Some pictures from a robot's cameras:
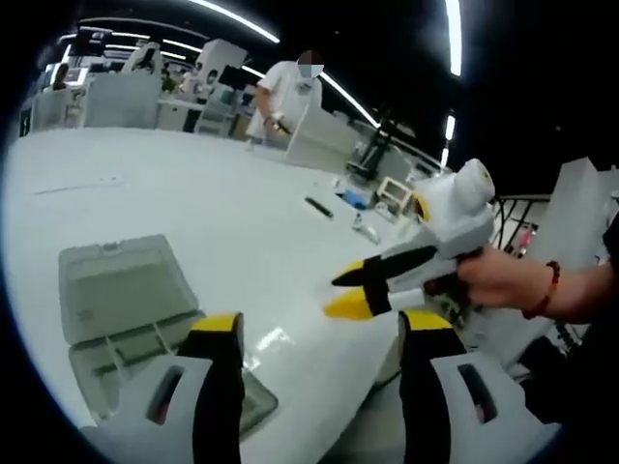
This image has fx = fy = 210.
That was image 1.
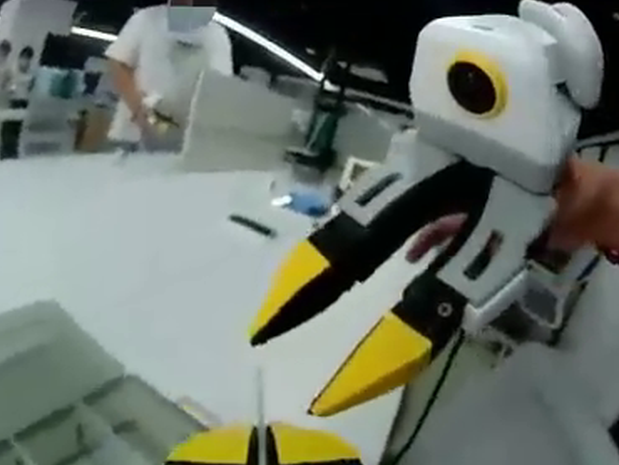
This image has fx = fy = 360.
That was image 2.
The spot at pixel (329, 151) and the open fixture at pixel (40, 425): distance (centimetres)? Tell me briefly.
approx 213.1 centimeters
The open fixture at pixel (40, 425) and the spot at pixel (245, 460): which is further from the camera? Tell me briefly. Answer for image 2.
The open fixture at pixel (40, 425) is further.
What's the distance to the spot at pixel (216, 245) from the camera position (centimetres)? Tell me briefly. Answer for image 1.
Its depth is about 31.4 centimeters.
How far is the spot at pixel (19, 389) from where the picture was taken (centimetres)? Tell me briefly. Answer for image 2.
Roughly 16.7 centimeters.
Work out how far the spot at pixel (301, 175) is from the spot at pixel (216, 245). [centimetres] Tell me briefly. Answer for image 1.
Approximately 75.5 centimeters.
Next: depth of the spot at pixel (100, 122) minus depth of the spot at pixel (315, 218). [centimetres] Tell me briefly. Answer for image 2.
The spot at pixel (100, 122) is 231.0 centimeters farther back.
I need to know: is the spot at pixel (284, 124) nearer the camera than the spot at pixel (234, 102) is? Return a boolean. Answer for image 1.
true
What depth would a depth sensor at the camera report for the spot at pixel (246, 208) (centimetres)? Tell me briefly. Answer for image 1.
Maybe 47.3 centimeters.
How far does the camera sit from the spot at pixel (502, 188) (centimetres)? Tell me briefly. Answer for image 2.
The depth is 14.3 centimeters.
